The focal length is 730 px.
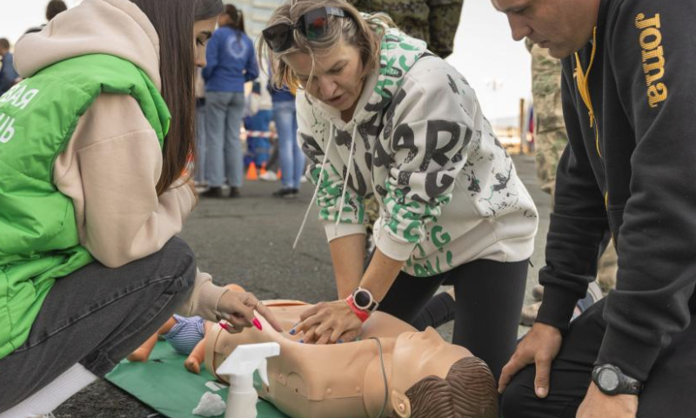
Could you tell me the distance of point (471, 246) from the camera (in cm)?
205

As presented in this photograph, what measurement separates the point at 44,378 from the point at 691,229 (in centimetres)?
121

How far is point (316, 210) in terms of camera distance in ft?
22.5

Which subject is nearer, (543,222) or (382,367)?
(382,367)

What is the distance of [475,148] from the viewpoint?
78.5 inches

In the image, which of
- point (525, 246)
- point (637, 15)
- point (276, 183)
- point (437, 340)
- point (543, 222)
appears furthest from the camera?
point (276, 183)

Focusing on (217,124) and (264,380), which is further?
(217,124)

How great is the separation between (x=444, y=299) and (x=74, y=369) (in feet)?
4.51

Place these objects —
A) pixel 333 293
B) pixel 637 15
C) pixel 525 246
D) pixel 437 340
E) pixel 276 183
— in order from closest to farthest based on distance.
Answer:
1. pixel 637 15
2. pixel 437 340
3. pixel 525 246
4. pixel 333 293
5. pixel 276 183

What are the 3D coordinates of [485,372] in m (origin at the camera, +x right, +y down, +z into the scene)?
(0.31, 0.36, 1.63)

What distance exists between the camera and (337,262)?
2.19 meters

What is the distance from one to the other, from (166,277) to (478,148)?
3.02ft

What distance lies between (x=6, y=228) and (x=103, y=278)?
0.79 feet

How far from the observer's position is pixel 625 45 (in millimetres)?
1291

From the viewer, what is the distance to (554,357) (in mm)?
1636

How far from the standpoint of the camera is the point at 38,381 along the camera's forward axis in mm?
1419

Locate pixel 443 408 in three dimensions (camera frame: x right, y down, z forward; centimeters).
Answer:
(20, 42, 155)

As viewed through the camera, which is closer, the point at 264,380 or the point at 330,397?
the point at 264,380

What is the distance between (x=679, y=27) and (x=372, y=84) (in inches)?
33.0

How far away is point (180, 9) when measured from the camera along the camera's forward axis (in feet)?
5.05

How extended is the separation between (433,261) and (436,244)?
7 cm

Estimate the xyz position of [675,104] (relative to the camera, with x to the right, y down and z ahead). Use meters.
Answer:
(0.52, -0.17, 1.17)

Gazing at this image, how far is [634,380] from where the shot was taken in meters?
1.25
